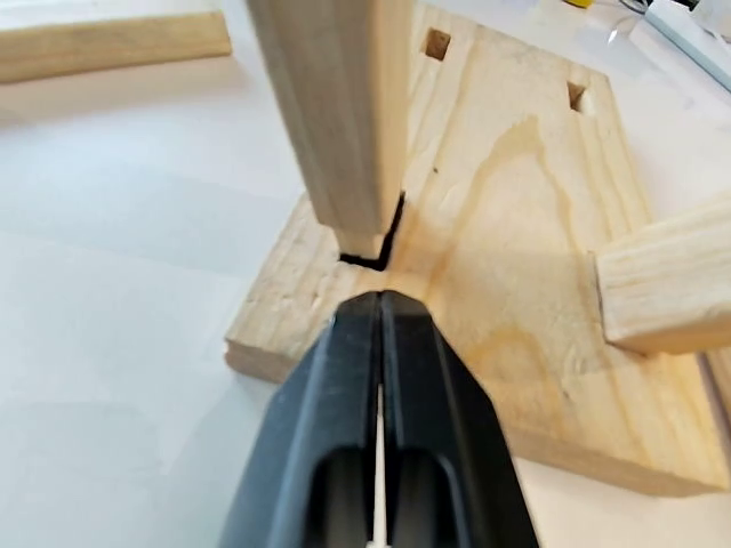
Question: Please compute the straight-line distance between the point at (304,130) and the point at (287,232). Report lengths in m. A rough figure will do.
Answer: around 0.05 m

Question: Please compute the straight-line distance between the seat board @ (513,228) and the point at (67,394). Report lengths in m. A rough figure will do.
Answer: around 0.15 m

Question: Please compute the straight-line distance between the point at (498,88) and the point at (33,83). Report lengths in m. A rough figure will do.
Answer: around 0.21 m

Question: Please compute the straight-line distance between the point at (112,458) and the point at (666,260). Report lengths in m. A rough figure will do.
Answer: around 0.16 m

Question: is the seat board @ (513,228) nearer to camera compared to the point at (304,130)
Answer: no

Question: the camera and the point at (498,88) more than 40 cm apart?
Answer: no

